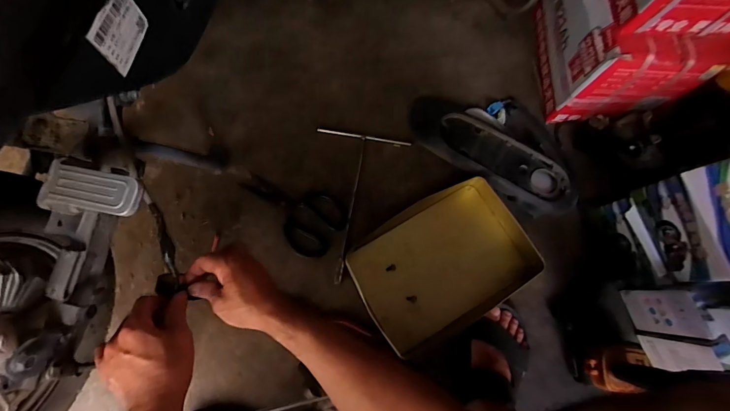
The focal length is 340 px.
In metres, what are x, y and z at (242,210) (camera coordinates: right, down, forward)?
(-0.243, 0.009, 0.681)

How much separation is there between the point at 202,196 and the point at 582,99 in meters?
0.77

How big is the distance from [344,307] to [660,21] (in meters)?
0.70

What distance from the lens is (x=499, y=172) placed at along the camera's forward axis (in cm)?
70.2

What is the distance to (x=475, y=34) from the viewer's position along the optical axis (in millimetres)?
800

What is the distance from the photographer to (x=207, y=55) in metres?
0.78

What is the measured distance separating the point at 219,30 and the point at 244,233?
19.05 inches

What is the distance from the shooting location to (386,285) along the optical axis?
650 millimetres

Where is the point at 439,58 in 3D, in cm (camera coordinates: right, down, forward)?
(16.8, -33.0, 77.3)

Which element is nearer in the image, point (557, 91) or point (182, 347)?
point (182, 347)

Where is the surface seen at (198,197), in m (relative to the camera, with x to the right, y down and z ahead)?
(-0.330, -0.016, 0.683)

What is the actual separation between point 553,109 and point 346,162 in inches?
17.87

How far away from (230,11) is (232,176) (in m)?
0.41

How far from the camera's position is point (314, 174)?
2.299ft

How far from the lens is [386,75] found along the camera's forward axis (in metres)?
0.77

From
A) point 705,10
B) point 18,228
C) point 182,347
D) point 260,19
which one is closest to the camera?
point 182,347

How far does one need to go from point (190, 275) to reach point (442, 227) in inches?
17.88

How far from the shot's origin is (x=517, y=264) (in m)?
0.67

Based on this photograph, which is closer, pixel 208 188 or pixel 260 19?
pixel 208 188

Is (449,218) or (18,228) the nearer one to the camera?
(18,228)

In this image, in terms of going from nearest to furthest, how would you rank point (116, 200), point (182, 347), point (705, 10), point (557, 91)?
point (116, 200)
point (182, 347)
point (705, 10)
point (557, 91)

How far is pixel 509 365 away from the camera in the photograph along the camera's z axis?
23.00 inches

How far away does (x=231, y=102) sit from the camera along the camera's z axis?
2.453ft
